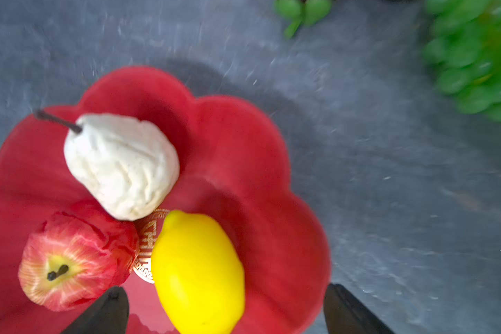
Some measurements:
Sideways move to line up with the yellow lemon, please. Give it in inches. 0.6in to the left.
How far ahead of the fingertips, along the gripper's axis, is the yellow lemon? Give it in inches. 1.5in.
